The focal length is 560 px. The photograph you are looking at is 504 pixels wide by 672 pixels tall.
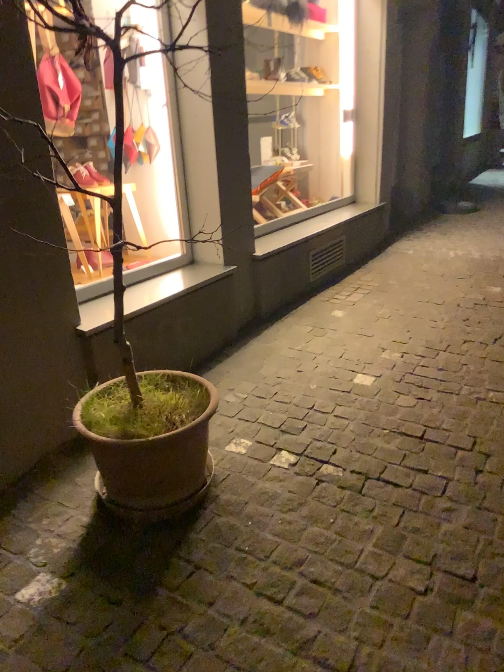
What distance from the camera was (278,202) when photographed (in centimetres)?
447

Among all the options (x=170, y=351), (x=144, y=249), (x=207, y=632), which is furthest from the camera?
(x=144, y=249)

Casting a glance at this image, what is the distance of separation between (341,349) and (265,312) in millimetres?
691

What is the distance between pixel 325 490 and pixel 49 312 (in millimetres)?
1248

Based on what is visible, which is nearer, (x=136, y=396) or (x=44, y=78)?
(x=136, y=396)

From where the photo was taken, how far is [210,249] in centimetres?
321

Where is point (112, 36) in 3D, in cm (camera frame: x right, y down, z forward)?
(-35, -74, 141)

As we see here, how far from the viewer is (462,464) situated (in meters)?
2.10

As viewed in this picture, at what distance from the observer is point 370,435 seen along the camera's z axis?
230 cm

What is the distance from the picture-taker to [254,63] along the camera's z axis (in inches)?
168

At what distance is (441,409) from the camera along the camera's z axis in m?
2.47

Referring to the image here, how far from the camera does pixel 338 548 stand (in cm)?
173

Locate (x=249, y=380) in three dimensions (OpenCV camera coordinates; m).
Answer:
(-0.01, 0.26, 2.79)

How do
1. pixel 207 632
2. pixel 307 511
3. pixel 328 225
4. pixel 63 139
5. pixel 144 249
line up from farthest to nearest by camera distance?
pixel 328 225
pixel 144 249
pixel 63 139
pixel 307 511
pixel 207 632

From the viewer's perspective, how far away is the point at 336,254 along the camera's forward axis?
14.4 feet

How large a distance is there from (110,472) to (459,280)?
10.3 feet

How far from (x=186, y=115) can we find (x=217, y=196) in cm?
46

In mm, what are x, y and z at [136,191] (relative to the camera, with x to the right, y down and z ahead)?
(-685, -821, 3334)

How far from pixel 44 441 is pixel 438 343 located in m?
2.10

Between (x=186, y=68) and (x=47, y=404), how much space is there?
182 centimetres

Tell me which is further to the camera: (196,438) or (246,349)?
(246,349)

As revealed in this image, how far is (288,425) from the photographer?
7.86 ft
